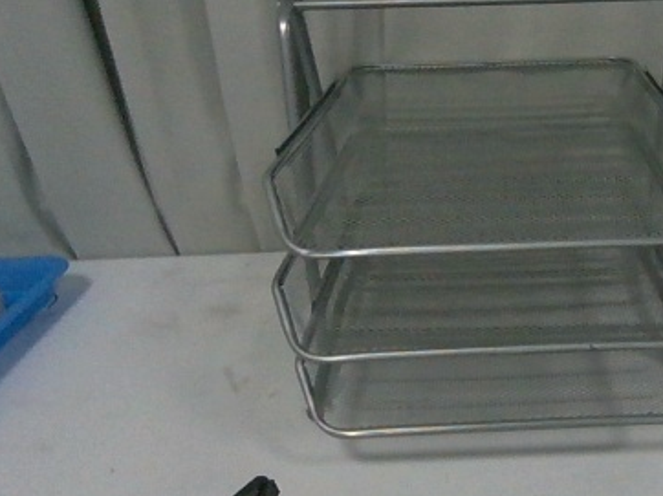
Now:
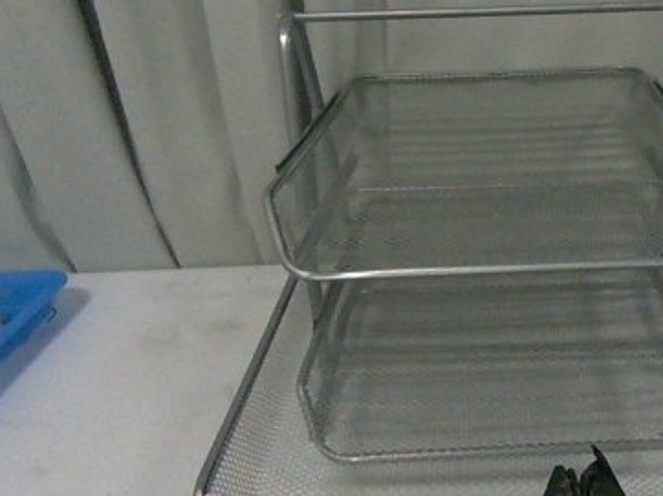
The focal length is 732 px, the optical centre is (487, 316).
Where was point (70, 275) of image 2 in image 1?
[71, 261]
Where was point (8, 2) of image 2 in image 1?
out of view
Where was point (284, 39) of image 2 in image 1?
[284, 27]
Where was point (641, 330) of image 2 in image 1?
[632, 312]
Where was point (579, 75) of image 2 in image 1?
[572, 65]
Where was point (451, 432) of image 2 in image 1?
[446, 411]
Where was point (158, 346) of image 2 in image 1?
[158, 330]
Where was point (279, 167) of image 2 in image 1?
[279, 150]
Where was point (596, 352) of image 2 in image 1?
[588, 335]
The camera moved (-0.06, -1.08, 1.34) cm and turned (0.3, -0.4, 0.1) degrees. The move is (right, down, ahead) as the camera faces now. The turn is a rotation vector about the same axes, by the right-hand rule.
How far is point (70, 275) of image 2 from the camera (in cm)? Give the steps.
In image 1: (71, 261)
Lens distortion: small
With the camera's turn undone = (71, 261) rotated by (-0.3, 0.4, -0.1) degrees = (78, 266)
Parallax in y = 266 - 275 = -9 px, too small to triangulate
Depth ~ 74.8 cm
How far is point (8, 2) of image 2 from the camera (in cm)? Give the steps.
In image 1: out of view, so can't triangulate
Depth ~ 58.7 cm
